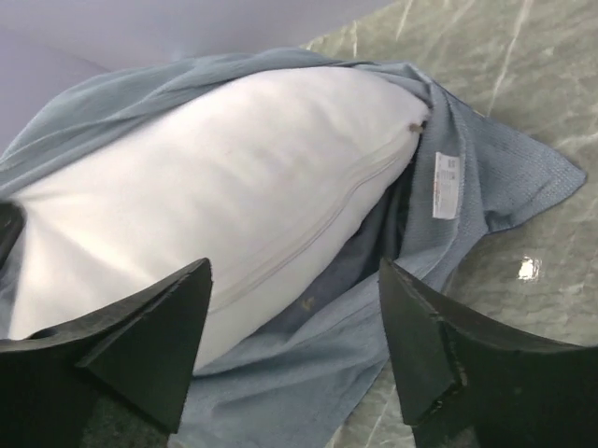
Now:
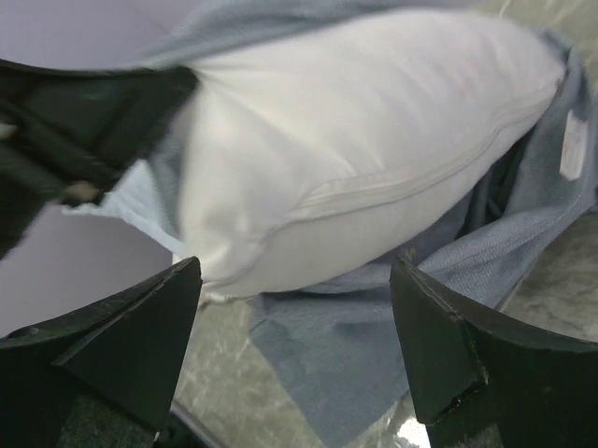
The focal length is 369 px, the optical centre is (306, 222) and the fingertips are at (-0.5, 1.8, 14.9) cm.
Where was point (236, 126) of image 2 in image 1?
[51, 264]
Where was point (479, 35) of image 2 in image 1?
[309, 101]
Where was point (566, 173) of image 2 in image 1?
[441, 215]
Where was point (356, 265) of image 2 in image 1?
[233, 344]
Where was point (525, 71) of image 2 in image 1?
[366, 128]
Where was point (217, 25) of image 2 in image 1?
[34, 151]
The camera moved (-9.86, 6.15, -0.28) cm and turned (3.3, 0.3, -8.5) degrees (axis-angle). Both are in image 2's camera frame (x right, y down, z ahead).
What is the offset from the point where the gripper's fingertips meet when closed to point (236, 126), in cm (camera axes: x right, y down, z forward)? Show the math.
Match in image 1: (51, 264)
Lens distortion: small
With the camera's turn undone = (51, 264) rotated by (-3.3, -0.3, 8.5) degrees = (42, 247)
Parallax in x = 42 - 236 = -194 px
Pixels from centre = 42 - 306 = -264 px
Depth = (focal length · move right - pixels from centre · move ahead) / parallax = (369 · (-9.86) - (-264) · (-0.28)) / (-194) = (-3638.34 - 73.92) / (-194) = -3712.26 / (-194) = 19.1 cm
Right of the camera = (x - centre x) · depth / focal length = (236 - 306) · 19.1 / 369 = -3.6 cm
Down from the camera = (y - centre y) · depth / focal length = (126 - 222) · 19.1 / 369 = -5.0 cm
Offset = (right, down, depth) - fingertips = (-3.6, -5.0, 19.1) - (-0.5, 1.8, 14.9) = (-3.1, -6.8, 4.2) cm
Between the fingers? no
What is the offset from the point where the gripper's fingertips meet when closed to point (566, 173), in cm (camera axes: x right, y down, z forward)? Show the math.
Match in image 1: (441, 215)
Lens distortion: small
With the camera's turn undone = (441, 215) rotated by (-3.3, -0.3, 8.5) degrees = (437, 256)
Parallax in x = 437 - 566 = -129 px
Pixels from centre = 437 - 306 = 131 px
Depth = (focal length · move right - pixels from centre · move ahead) / parallax = (369 · (-9.86) - 131 · (-0.28)) / (-129) = (-3638.34 - (-36.68)) / (-129) = -3601.66 / (-129) = 27.9 cm
Right of the camera ≈ 20.0 cm
Down from the camera ≈ -3.8 cm
Offset = (right, down, depth) - fingertips = (20.0, -3.8, 27.9) - (-0.5, 1.8, 14.9) = (20.5, -5.6, 13.0) cm
Between the fingers? no
